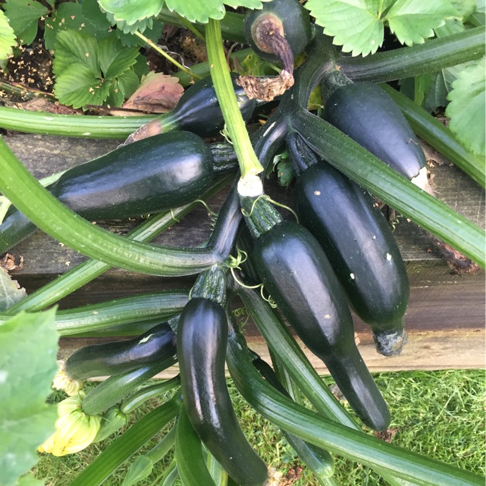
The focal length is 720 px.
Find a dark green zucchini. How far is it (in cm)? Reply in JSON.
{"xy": [313, 305], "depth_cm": 55.7}
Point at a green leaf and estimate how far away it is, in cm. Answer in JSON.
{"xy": [80, 87], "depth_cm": 71.2}
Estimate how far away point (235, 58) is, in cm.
70.1
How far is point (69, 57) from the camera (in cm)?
72.4
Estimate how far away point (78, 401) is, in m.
0.626
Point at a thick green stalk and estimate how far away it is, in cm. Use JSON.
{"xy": [98, 266], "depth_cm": 61.1}
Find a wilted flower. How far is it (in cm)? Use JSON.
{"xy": [72, 428], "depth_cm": 60.9}
